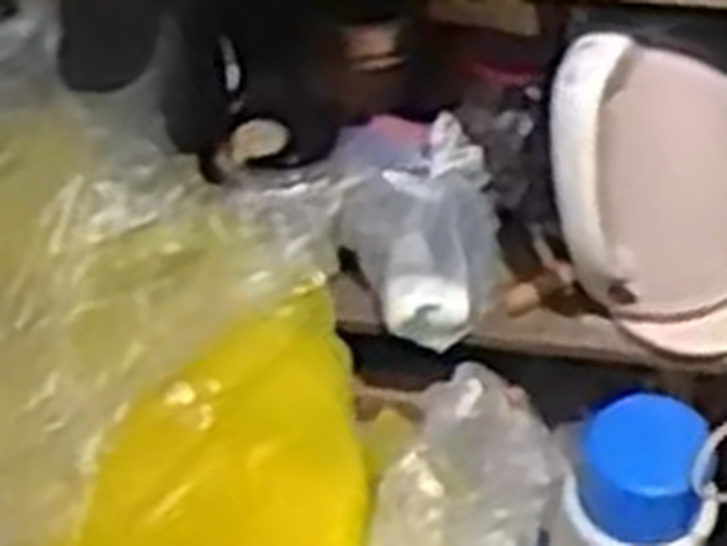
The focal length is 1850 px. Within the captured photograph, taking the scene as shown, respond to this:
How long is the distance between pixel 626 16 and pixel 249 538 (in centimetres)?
43.1

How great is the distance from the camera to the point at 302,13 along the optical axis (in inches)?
55.33

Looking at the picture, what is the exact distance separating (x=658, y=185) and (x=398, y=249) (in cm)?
20.5

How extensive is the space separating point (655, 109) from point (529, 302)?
0.216 meters

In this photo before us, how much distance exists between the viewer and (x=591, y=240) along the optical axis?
1.306 m

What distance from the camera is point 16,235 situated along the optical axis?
1161 millimetres

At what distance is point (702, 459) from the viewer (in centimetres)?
108.3

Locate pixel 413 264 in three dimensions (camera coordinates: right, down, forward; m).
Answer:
(0.038, -0.006, 1.403)

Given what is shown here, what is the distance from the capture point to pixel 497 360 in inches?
57.31

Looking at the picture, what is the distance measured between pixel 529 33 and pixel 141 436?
436 millimetres

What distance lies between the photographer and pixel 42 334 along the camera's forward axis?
112.2cm

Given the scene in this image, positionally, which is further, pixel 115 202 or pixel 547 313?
pixel 547 313

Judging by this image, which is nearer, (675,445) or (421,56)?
(675,445)

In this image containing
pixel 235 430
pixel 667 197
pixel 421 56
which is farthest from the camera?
pixel 421 56

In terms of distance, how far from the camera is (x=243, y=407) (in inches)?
47.17

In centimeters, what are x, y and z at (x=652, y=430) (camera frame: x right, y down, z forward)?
(17.3, 9.4, 110.0)

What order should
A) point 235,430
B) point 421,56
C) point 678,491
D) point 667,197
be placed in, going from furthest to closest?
point 421,56
point 667,197
point 235,430
point 678,491

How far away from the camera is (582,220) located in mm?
1309

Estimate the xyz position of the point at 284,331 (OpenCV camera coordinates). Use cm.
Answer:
(-5.1, 3.8, 120.6)

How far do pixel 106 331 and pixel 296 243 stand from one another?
13.6cm

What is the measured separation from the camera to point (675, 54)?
127.1 centimetres

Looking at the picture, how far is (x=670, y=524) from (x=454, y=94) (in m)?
0.447
